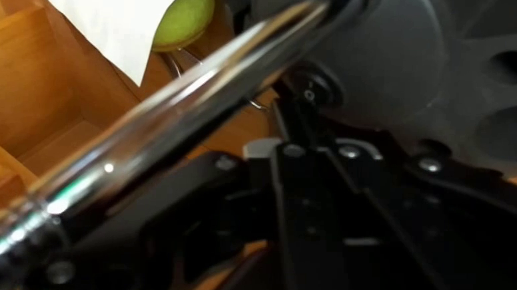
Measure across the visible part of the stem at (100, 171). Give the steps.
Actual size ≈ 1.2 cm
Edges: (83, 147), (123, 201)
Apparent size = √((123 - 83)² + (201 - 147)²) = 67 px
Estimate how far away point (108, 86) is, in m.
0.474
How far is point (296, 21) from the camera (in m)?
0.122
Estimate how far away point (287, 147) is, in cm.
12.9
